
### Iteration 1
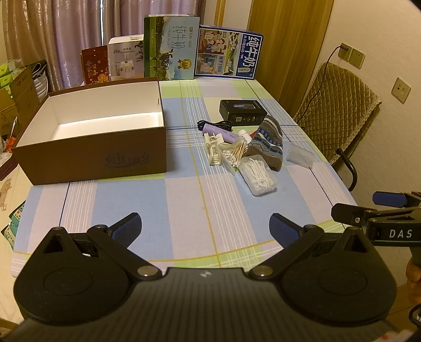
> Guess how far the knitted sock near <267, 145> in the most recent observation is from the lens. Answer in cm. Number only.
47.2
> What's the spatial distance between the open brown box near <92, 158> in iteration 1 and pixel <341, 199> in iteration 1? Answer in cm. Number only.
57.4

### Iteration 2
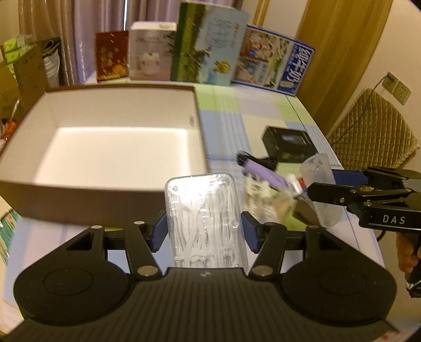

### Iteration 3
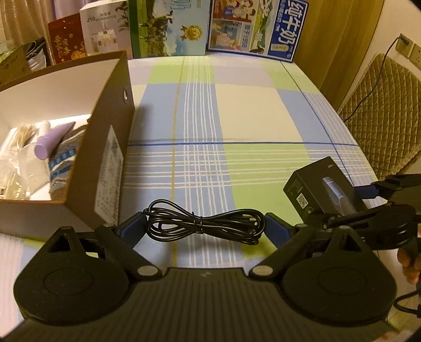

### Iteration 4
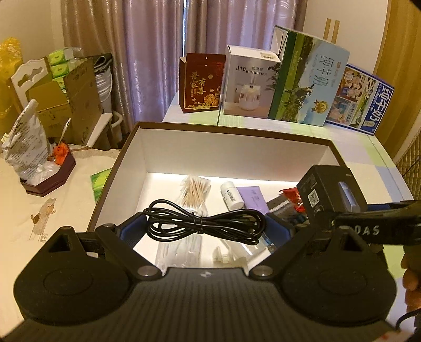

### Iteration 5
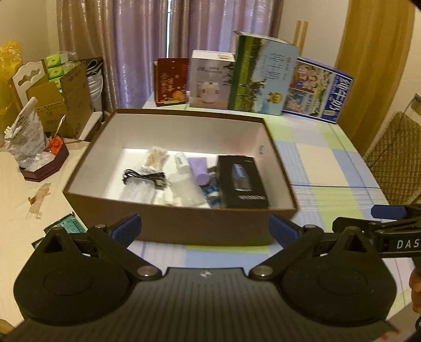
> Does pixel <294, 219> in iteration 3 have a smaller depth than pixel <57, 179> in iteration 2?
Yes
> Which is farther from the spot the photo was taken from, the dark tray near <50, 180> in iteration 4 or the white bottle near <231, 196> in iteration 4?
dark tray
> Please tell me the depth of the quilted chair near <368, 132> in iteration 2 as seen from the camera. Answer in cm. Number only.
69.5
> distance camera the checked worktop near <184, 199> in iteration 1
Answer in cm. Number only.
37.2
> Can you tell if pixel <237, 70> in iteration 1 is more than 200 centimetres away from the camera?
No
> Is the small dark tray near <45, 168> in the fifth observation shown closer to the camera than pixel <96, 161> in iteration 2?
No
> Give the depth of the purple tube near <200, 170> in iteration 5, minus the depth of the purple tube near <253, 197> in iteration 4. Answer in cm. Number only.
6.8
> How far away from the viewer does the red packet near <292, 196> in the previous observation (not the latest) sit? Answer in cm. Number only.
33.2
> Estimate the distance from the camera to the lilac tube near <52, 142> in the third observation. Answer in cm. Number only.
22.7
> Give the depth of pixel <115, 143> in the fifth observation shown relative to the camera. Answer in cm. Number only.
42.0
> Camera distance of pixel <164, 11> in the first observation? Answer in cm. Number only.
115.2
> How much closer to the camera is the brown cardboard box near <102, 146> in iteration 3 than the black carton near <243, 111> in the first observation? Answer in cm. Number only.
37.1
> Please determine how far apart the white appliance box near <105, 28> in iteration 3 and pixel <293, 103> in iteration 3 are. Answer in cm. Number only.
50.1
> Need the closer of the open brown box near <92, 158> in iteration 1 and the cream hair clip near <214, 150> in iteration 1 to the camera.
open brown box
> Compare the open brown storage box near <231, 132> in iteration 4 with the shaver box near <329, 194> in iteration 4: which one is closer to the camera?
shaver box
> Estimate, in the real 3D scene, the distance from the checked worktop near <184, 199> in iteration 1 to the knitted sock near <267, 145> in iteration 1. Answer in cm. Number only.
25.0
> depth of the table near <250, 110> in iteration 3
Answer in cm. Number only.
35.3
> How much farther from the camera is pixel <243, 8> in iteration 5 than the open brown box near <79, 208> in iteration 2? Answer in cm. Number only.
86.2
